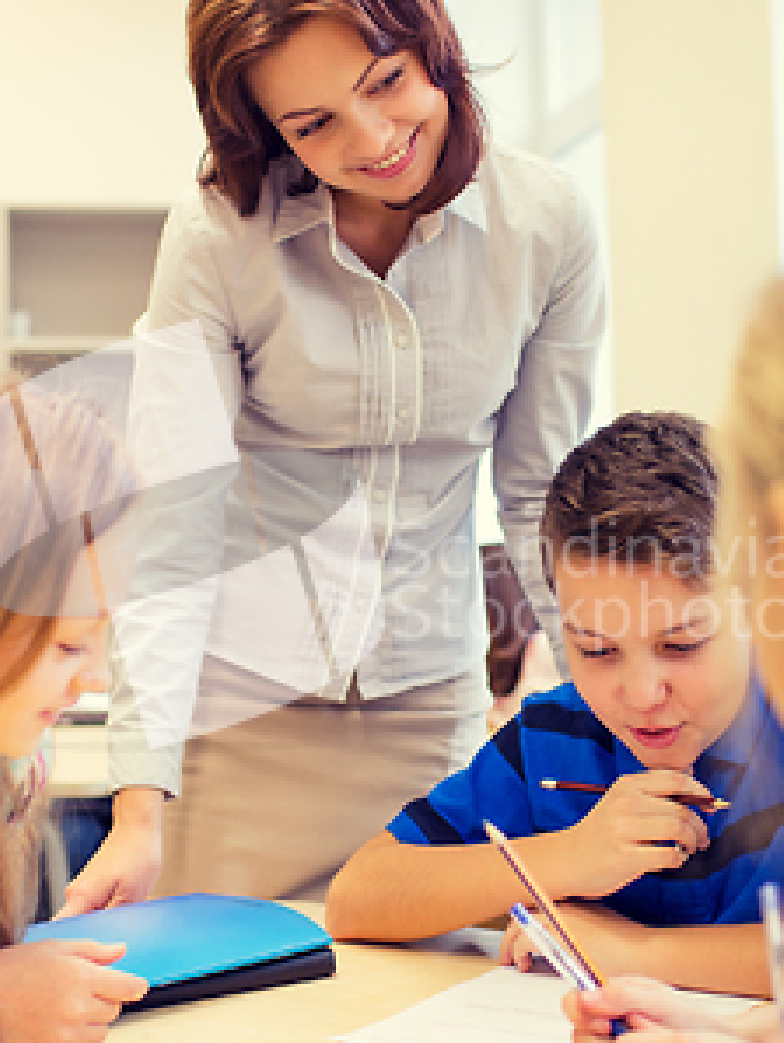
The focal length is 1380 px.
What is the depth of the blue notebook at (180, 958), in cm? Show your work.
Edge pixels: (26, 933), (334, 970)
Physical span ≈ 23.5 cm
Span in the image = √((334 - 26)² + (970 - 933)²) = 310 px
Depth = focal length × physical span / span in the image = 1380 × 23.5 / 310 = 104.6 cm
